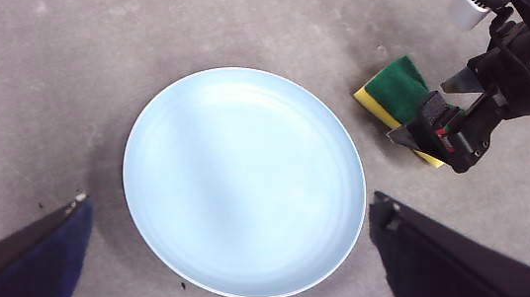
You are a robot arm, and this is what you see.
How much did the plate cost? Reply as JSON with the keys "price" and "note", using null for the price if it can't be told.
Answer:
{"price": null, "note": "The photo doesn't show what the plate cost."}
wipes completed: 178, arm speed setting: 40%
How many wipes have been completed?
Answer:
178 wipes
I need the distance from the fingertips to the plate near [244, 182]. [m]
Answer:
0.26
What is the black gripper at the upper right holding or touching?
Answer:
A green and yellow sponge
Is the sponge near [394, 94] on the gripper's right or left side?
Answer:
right
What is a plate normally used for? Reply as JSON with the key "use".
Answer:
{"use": "holding or serving food"}
